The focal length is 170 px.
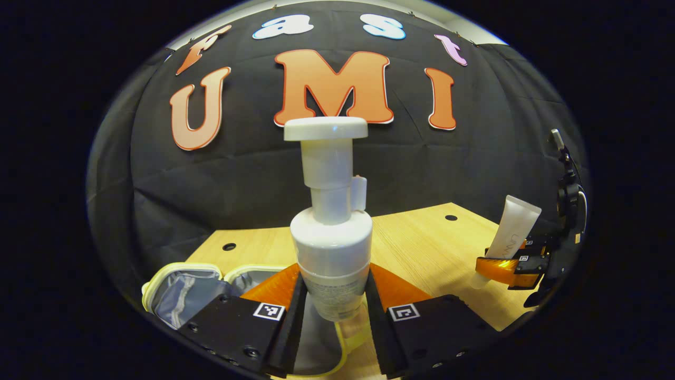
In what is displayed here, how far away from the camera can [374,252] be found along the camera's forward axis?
42.9 centimetres

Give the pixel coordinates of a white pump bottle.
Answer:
[329,233]

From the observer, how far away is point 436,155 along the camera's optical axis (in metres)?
0.56

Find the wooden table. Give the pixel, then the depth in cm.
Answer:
(416, 247), 42.4 cm

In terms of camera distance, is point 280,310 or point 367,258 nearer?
point 280,310

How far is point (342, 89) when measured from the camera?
418 millimetres

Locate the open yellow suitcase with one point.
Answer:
(179, 293)

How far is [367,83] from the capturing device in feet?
1.36

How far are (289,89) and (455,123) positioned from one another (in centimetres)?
64.6

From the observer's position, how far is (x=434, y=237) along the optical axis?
0.46 m

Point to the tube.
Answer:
[514,227]

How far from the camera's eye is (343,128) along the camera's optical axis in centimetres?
7.0

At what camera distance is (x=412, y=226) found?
21.41 inches

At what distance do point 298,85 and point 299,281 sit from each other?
0.53m

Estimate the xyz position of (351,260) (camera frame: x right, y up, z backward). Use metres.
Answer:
(0.008, -0.044, -0.088)

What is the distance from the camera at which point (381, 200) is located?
616 millimetres

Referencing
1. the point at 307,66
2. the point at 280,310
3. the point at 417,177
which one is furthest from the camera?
the point at 417,177

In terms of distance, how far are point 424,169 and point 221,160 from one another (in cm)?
73.4

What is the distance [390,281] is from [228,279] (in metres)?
0.33

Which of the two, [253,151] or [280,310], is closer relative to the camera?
[280,310]

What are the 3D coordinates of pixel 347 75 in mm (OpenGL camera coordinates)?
(32, 411, -399)
